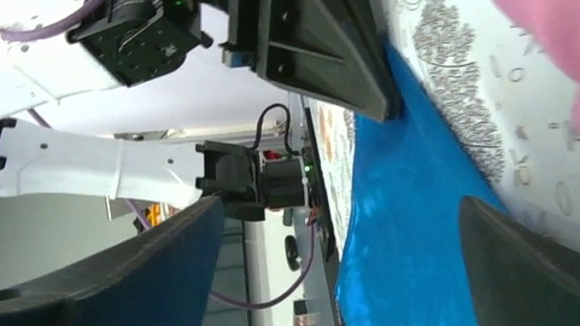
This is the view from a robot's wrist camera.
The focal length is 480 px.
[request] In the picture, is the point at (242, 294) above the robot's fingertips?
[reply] no
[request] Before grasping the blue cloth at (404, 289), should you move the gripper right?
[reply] yes
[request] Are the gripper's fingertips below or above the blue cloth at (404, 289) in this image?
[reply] above
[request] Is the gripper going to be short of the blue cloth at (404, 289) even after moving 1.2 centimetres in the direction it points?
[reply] yes
